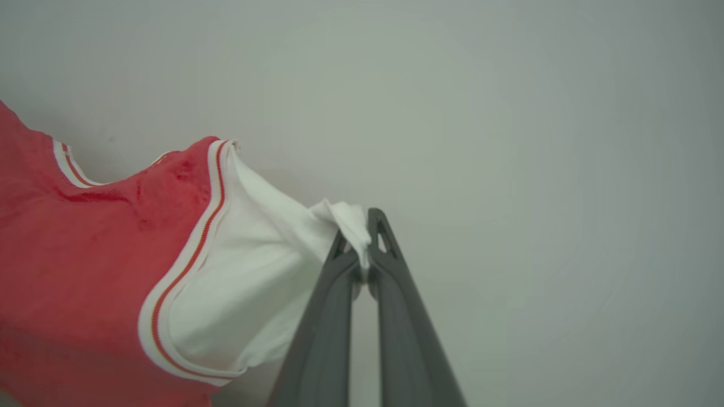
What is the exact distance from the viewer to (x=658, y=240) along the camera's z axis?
25.6 centimetres

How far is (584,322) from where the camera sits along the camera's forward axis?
0.980 ft

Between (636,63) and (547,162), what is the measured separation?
102 millimetres

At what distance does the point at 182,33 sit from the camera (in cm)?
22.6

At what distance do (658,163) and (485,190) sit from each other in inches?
6.07

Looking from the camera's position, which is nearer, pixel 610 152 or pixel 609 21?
pixel 609 21

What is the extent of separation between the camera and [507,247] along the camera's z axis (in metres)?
0.272

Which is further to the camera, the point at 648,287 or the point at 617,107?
the point at 648,287

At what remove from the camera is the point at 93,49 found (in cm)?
23.7

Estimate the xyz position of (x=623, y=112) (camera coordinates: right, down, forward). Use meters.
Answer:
(0.223, -0.075, 0.225)

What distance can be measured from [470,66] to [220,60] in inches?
8.34

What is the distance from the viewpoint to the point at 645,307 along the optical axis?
0.929 feet

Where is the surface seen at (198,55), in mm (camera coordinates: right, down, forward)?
(-139, -124, 232)

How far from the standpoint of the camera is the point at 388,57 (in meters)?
0.228

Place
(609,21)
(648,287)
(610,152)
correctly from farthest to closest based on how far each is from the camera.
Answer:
(648,287), (610,152), (609,21)

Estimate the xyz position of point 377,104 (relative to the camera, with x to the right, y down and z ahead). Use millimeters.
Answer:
(14, -82, 234)

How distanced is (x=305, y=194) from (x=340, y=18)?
15.6cm

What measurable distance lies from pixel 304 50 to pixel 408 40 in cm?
8.7

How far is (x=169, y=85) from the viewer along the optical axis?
0.799 feet

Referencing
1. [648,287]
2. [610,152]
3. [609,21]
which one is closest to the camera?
[609,21]

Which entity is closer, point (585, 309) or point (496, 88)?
point (496, 88)

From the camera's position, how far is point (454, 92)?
0.235 meters

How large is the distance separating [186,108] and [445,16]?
0.783ft
